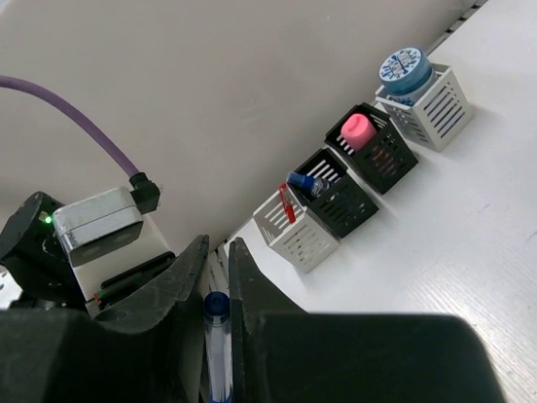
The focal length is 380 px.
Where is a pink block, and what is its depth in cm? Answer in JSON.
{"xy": [357, 129], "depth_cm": 53.8}
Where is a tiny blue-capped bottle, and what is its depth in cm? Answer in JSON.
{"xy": [305, 182], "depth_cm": 59.0}
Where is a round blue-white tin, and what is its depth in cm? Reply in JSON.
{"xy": [403, 68], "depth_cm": 51.5}
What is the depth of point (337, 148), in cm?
57.7
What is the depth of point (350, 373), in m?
0.031
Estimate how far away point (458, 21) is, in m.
0.721
